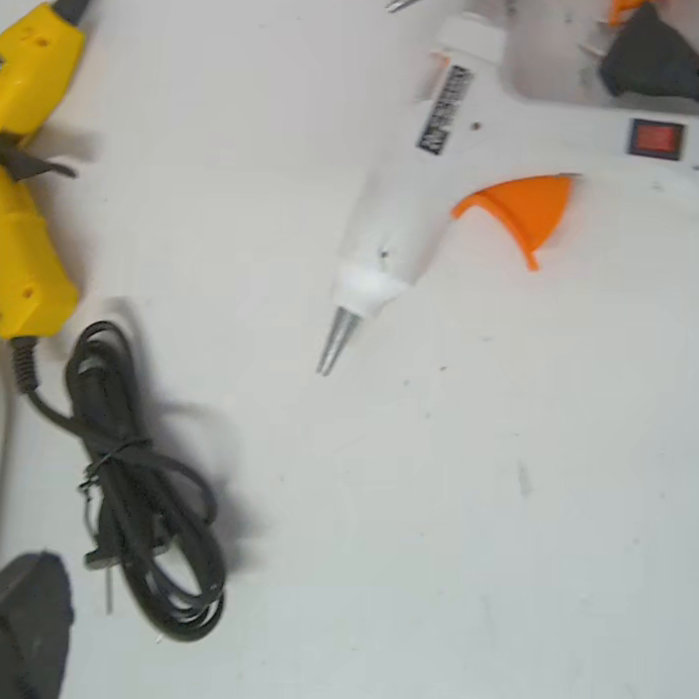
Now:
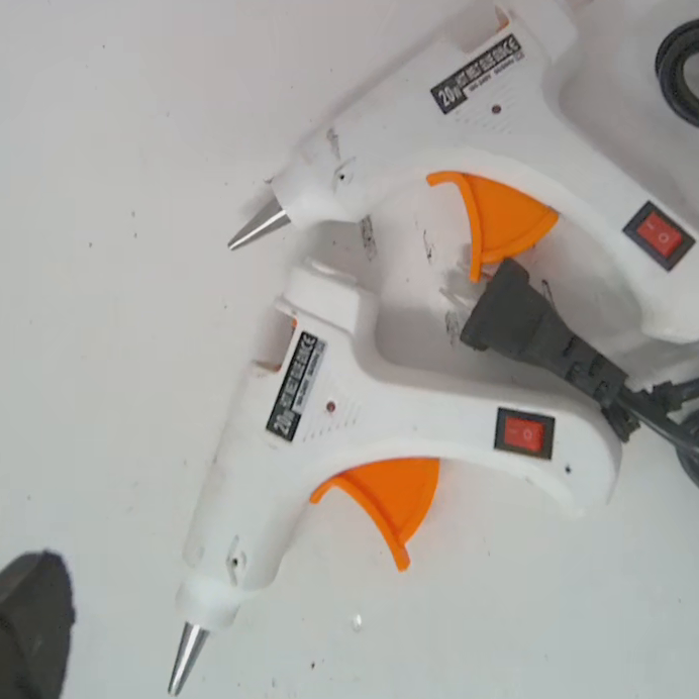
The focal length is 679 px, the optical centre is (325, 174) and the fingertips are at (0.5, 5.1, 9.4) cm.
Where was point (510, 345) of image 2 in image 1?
[646, 72]
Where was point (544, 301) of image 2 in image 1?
[678, 35]
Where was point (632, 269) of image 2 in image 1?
out of view
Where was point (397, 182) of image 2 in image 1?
out of view
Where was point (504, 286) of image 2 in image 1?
[640, 24]
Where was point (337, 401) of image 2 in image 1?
[482, 121]
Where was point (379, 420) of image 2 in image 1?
[520, 135]
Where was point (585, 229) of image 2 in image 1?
out of view
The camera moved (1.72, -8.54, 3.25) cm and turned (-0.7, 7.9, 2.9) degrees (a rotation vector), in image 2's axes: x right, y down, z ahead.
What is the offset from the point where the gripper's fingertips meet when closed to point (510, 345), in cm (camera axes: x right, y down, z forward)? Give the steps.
Match in image 1: (646, 72)
Lens distortion: small
With the camera's turn undone = (646, 72) rotated by (0.7, -7.9, -2.9) degrees = (533, 56)
Parallax in y = 56 - 345 = -289 px
Pixels from centre = 56 - 174 = -118 px
Depth = (focal length * move down - pixels from centre * move ahead) / parallax = (679 * (-8.54) - (-118) * 3.25) / (-289) = (-5798.66 - (-383.5)) / (-289) = -5415.16 / (-289) = 18.7 cm
Right of the camera: about 5.1 cm
Down from the camera: about 4.4 cm
Offset = (right, down, depth) - fingertips = (5.1, 4.4, 18.7) - (0.5, 5.1, 9.4) = (4.6, -0.7, 9.3) cm
Would closing now pinch that exact spot? no
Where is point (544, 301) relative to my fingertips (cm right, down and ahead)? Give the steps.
Match in image 1: (678, 35)
Lens distortion: small
With the camera's turn undone = (678, 35) rotated by (0.7, -7.9, -2.9) degrees = (560, 20)
Parallax in y = 20 - 301 = -281 px
Pixels from centre = 20 - 174 = -154 px
Depth = (focal length * move down - pixels from centre * move ahead) / parallax = (679 * (-8.54) - (-154) * 3.25) / (-281) = (-5798.66 - (-500.5)) / (-281) = -5298.16 / (-281) = 18.9 cm
Right of the camera: about 6.1 cm
Down from the camera: about 3.3 cm
Offset = (right, down, depth) - fingertips = (6.1, 3.3, 18.9) - (0.5, 5.1, 9.4) = (5.6, -1.8, 9.5) cm
Would closing now pinch that exact spot? no
